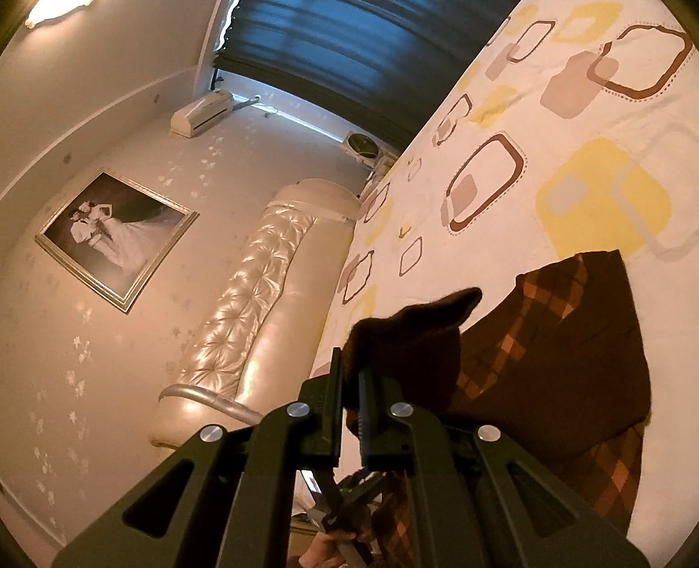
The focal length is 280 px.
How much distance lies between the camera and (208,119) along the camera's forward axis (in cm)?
216.8

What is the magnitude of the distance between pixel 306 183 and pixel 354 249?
2.534 feet

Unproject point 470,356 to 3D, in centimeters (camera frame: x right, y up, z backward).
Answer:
(16.5, -9.9, -34.8)

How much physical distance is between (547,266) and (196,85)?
3516 mm

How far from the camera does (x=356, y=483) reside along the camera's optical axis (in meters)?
0.339

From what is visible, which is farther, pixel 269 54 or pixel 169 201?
pixel 269 54

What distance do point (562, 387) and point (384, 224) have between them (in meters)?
0.998

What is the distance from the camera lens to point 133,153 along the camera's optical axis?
1.697m

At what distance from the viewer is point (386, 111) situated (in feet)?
8.122

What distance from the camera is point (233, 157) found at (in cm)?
211.4

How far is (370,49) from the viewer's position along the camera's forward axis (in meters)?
2.011

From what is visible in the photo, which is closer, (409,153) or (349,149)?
(409,153)

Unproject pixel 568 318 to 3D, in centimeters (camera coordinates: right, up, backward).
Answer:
(22.6, -3.5, -22.4)

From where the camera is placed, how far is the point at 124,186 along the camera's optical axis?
152.5 cm

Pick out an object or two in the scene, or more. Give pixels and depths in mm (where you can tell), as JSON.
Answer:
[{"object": "cream tufted headboard", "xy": [242, 319], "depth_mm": 1240}, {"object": "garment", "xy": [555, 355], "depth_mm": 222}, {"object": "bed", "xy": [578, 127]}]

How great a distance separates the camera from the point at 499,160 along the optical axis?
48.1 cm

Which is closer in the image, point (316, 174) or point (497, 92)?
point (497, 92)

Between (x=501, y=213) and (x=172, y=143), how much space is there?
2650 mm
